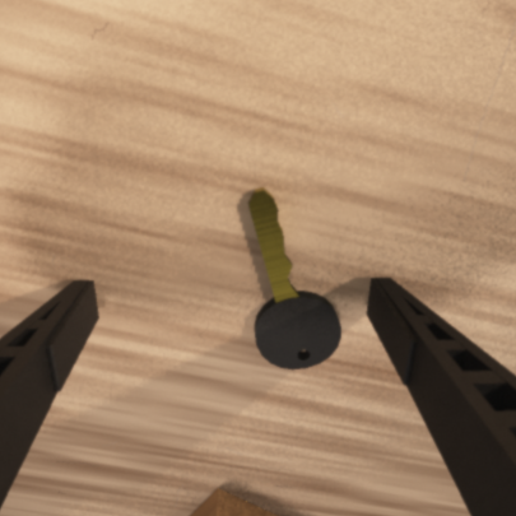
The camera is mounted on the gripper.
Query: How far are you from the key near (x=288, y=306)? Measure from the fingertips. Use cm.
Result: approximately 1.6 centimeters
